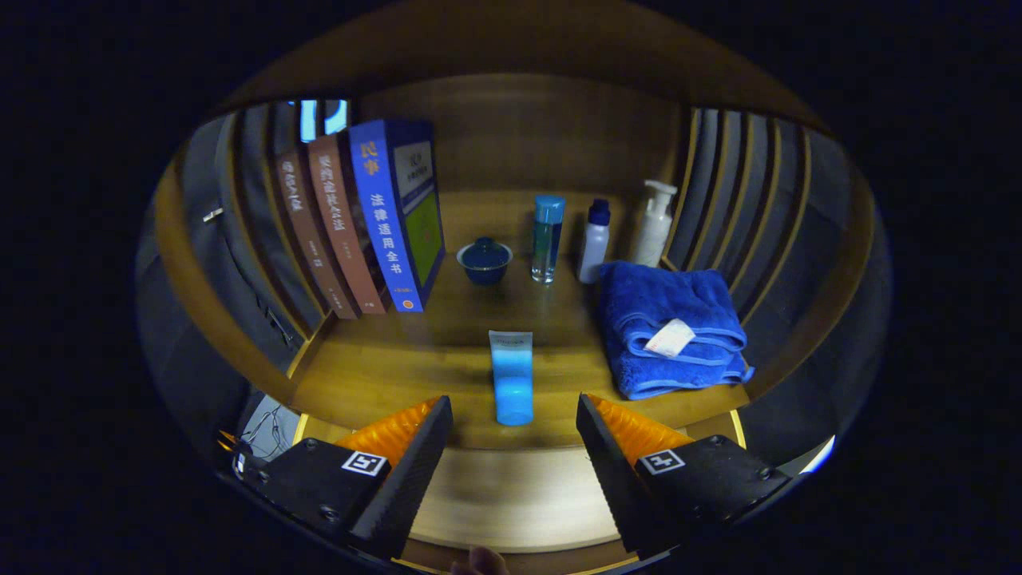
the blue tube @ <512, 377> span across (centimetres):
3.6
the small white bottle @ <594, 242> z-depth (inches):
13.0
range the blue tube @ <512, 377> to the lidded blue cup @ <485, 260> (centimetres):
18.1
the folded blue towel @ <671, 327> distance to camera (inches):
8.2
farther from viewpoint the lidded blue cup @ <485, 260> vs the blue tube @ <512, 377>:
lidded blue cup
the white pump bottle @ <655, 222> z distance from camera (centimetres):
31.2
